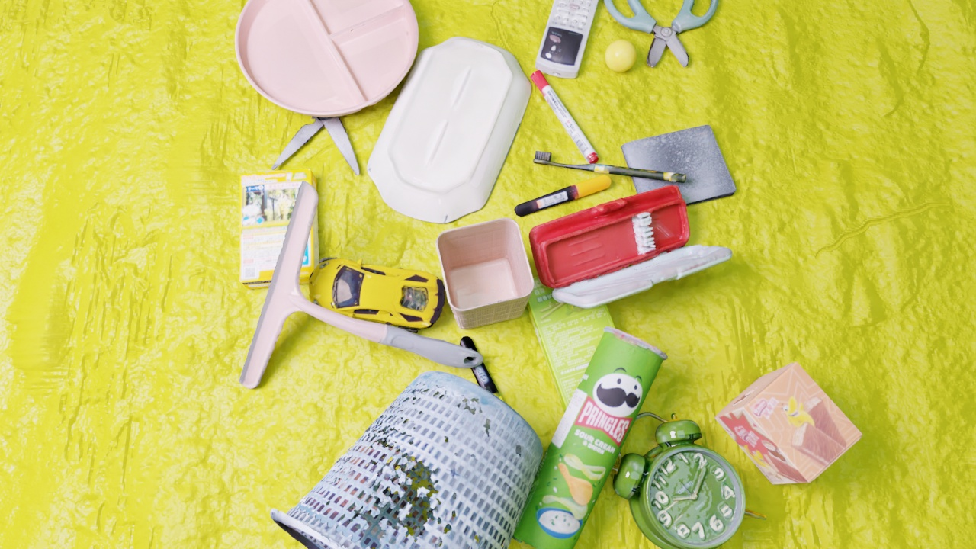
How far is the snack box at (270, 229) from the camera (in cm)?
83.1
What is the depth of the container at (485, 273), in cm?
77.0
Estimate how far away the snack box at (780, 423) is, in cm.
73.1
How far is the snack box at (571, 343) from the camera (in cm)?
79.5
